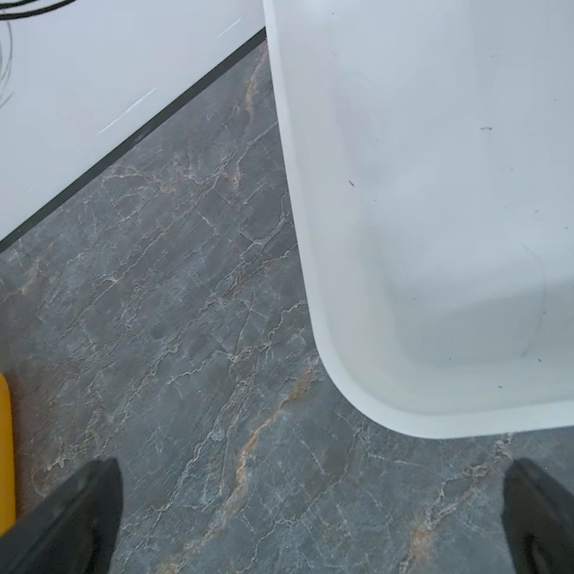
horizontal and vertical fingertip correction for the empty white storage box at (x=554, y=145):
right 14.5 cm and up 3.5 cm
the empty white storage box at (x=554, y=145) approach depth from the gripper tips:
17.9 cm
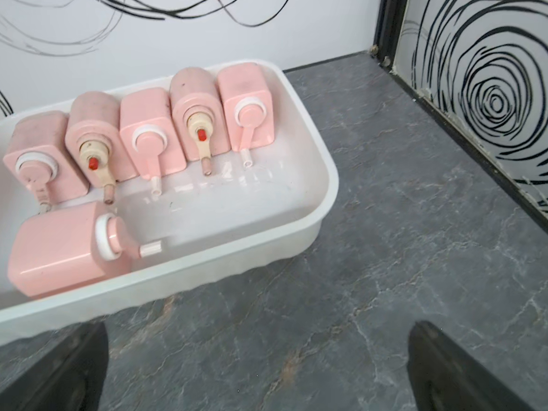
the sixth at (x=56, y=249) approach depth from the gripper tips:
11.5 cm
